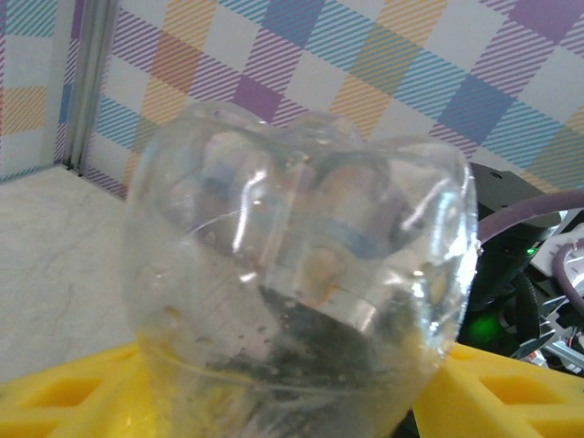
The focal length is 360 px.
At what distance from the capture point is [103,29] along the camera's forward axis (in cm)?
67.7

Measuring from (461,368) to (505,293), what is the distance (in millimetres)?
167

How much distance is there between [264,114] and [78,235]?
0.40m

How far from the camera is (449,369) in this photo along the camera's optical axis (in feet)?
0.24

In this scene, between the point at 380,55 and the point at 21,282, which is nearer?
the point at 21,282

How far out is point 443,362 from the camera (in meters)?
0.08

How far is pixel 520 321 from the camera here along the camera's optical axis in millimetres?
215

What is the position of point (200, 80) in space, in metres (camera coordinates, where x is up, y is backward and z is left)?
(0.271, -0.693, 0.168)

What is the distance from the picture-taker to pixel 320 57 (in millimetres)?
625

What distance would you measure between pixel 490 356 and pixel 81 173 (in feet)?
3.02

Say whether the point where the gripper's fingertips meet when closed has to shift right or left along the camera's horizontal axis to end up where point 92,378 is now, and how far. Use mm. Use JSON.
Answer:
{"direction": "left", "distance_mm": 38}

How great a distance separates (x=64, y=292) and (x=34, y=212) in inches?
7.61

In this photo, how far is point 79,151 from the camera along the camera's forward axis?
0.80 metres

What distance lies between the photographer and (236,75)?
0.67 m

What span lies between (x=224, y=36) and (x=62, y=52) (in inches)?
11.97

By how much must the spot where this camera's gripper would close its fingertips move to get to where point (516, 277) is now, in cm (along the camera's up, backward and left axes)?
(0.2, -11.3, -13.3)

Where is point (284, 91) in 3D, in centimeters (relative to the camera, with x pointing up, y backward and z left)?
(23.8, -66.3, 0.5)

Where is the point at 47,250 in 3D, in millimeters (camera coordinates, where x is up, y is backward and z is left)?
(-49, -573, 385)

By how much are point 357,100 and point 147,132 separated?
0.44m

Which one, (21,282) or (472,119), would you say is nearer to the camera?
(21,282)

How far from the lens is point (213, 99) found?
0.70 m

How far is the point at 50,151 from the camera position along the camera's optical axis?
2.479 ft

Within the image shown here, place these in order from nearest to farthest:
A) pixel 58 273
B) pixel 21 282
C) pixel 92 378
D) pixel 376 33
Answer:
pixel 92 378
pixel 21 282
pixel 58 273
pixel 376 33

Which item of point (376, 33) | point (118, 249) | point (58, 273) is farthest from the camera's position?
point (118, 249)

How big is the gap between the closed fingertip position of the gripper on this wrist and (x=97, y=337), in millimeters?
497

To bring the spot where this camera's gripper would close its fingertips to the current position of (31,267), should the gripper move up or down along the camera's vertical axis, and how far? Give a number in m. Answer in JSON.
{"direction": "down", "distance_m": 0.037}

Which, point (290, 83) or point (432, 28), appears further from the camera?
point (290, 83)
